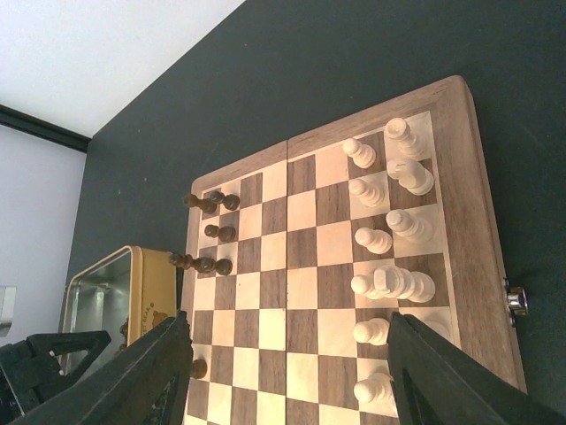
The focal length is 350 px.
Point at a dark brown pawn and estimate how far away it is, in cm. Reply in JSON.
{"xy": [207, 205], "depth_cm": 34.9}
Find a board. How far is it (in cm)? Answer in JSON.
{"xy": [271, 323], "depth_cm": 27.2}
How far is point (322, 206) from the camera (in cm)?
26.6
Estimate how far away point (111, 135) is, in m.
0.690
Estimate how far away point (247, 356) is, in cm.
28.1
